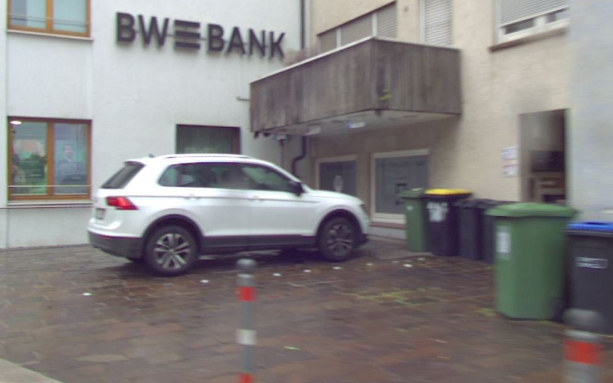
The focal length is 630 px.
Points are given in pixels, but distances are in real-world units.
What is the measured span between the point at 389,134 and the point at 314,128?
5.35ft

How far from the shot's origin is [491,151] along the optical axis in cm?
1015

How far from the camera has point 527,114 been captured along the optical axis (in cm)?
968

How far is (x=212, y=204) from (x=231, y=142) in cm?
642

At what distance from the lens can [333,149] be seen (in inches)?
568

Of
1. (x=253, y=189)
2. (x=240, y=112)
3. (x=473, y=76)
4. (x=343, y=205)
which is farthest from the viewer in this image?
(x=240, y=112)

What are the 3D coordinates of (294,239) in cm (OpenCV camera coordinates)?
(-17, 69, 940)

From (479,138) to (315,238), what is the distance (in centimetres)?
320

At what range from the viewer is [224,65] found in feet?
46.9

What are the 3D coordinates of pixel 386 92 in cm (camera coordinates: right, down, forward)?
(126, -152, 991)

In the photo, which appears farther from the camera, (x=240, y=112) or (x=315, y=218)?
(x=240, y=112)

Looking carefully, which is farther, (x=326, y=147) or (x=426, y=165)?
(x=326, y=147)

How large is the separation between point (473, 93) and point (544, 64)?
1.49 metres

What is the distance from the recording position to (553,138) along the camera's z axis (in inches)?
393

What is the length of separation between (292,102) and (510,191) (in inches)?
176

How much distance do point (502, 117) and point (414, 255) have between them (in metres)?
2.58

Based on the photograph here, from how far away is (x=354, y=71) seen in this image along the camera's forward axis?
10219 mm

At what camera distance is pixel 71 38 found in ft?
41.8

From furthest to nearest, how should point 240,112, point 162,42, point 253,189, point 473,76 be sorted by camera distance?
1. point 240,112
2. point 162,42
3. point 473,76
4. point 253,189

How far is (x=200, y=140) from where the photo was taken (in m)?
14.6

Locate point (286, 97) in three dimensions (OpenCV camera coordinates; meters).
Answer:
(-0.39, -1.80, 12.33)

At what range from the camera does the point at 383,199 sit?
13.0 meters

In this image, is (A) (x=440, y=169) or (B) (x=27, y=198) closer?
(A) (x=440, y=169)
